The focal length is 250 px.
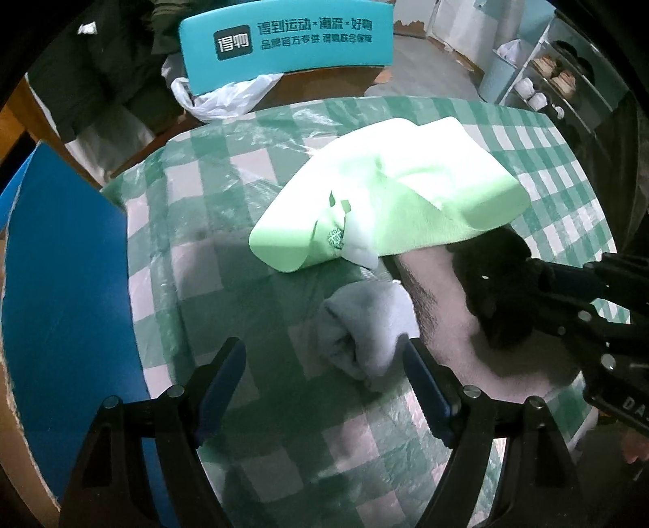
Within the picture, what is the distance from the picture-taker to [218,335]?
0.442ft

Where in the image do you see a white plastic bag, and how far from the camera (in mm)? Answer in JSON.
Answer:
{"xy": [219, 98], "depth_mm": 274}

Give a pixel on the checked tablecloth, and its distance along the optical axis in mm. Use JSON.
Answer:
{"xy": [211, 227], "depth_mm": 152}

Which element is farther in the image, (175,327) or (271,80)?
(271,80)

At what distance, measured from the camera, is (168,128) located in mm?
496

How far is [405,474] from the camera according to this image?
0.125 metres

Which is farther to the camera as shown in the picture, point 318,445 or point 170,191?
point 170,191

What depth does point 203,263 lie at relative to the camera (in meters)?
0.144

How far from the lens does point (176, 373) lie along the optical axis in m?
0.127

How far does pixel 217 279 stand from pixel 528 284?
17.8cm

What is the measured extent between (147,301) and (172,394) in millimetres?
103

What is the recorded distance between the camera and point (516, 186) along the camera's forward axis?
0.116 meters

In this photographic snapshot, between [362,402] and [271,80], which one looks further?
[271,80]

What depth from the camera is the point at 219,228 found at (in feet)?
0.503

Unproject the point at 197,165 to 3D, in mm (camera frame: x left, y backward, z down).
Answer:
(96, -160, -82)

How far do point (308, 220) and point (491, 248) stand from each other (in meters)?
0.112

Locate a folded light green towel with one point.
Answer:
(389, 199)

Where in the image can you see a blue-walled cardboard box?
[61,284]

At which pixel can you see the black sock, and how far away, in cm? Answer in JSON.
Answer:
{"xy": [494, 284], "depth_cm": 11.3}

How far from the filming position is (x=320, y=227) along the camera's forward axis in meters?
0.147

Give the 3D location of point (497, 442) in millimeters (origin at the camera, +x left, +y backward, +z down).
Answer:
(-142, -129, 138)

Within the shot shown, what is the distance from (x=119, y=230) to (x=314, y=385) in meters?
0.185

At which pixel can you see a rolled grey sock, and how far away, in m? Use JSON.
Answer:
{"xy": [361, 325], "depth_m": 0.114}
